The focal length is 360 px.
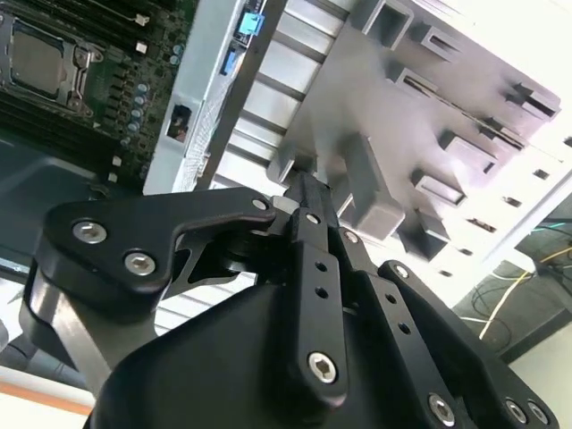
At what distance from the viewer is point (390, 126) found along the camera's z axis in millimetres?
347

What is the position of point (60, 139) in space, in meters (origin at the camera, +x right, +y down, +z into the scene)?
(-0.227, -0.073, 0.354)

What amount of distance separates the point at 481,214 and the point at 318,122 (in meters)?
0.221

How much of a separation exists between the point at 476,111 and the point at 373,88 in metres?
0.103

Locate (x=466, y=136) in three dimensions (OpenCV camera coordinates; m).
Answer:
(0.181, -0.075, 0.349)

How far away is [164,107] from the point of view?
0.334m

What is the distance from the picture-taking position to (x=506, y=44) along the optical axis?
31.1 cm

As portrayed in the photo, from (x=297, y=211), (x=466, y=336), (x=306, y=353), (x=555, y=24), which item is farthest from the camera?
(x=555, y=24)

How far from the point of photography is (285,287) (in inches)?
3.65

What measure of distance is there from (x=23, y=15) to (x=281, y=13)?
0.708 feet

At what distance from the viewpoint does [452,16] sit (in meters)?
0.300

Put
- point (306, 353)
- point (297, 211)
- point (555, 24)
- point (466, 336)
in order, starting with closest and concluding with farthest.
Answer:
point (306, 353) < point (466, 336) < point (297, 211) < point (555, 24)

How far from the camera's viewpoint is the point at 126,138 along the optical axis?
13.78 inches

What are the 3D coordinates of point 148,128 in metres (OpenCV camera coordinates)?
(-0.133, -0.082, 0.346)

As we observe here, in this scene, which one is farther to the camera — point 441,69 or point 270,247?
point 441,69

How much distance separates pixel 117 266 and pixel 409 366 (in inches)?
2.51

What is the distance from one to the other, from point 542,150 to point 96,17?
44.3 centimetres

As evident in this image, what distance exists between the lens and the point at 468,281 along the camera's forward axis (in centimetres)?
45.9

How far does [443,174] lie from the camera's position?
1.220 feet

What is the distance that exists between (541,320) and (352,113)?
180.6cm

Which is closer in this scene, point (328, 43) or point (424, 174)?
point (328, 43)

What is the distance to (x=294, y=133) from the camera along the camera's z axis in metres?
0.357

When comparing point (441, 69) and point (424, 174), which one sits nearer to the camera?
point (441, 69)
